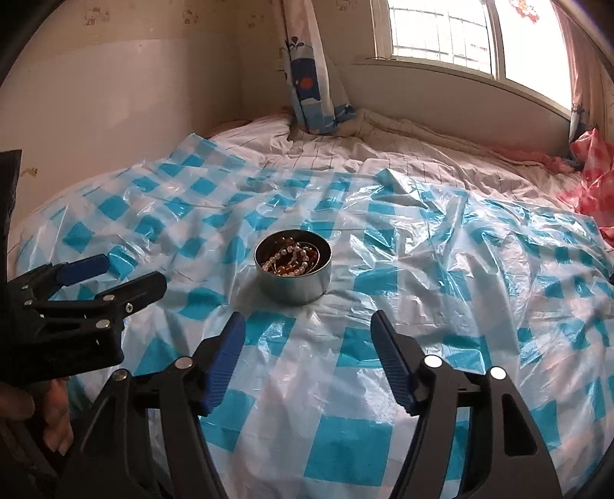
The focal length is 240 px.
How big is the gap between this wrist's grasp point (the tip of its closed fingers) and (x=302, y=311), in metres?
0.146

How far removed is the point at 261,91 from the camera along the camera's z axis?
1060 mm

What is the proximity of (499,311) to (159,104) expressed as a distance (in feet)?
3.800

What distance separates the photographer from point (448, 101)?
2.542 ft

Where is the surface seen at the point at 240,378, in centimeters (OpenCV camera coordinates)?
(-6.2, 11.1, 19.0)

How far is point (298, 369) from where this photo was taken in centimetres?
20.5

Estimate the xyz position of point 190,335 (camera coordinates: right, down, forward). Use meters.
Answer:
(-0.130, 0.085, 0.227)

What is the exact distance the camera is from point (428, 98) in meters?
0.810

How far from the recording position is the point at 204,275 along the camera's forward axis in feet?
1.049

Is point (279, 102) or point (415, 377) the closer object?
point (415, 377)

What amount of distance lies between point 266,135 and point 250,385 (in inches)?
32.91

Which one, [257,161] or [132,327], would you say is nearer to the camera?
[132,327]

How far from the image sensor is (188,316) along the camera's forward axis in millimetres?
259

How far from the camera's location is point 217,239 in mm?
395

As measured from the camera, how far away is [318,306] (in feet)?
0.907

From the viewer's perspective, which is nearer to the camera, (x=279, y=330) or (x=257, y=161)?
(x=279, y=330)

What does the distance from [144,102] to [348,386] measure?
3.433ft

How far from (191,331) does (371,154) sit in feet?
2.499

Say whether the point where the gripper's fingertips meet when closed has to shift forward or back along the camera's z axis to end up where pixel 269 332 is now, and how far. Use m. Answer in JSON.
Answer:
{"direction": "forward", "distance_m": 0.115}

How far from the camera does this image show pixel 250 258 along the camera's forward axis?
35.1 cm

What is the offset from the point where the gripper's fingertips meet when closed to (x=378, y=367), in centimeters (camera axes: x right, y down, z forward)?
(6.6, 6.8, 7.2)

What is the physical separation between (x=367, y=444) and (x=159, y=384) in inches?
5.88

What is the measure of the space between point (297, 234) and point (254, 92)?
1.198 metres

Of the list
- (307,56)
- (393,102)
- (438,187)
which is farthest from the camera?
(393,102)

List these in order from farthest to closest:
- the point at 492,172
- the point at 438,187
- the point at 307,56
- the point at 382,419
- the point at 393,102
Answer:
the point at 393,102 → the point at 307,56 → the point at 492,172 → the point at 438,187 → the point at 382,419

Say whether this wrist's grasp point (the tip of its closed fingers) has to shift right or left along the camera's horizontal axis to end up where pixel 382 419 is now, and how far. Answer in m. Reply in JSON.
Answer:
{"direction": "right", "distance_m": 0.056}

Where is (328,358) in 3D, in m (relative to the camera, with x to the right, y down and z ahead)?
(0.020, 0.101, 0.219)
